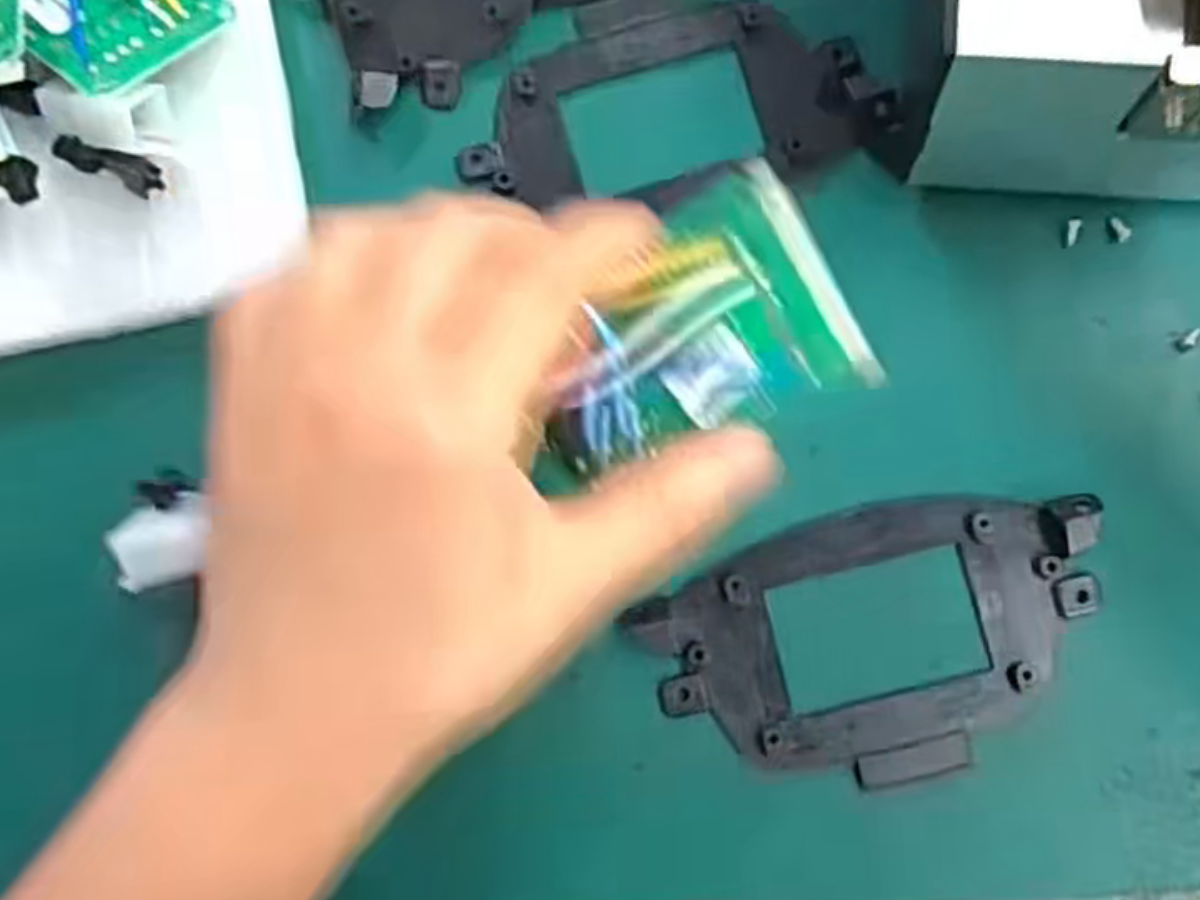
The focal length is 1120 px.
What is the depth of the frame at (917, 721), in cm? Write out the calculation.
Edges: (620, 628), (1102, 515)
Actual size ≈ 13.2 cm
Apparent size = sqrt((1102 - 620)^2 + (628 - 515)^2) = 495 px
Depth = focal length * actual size / apparent size = 1120 * 13.2 / 495 = 29.9 cm
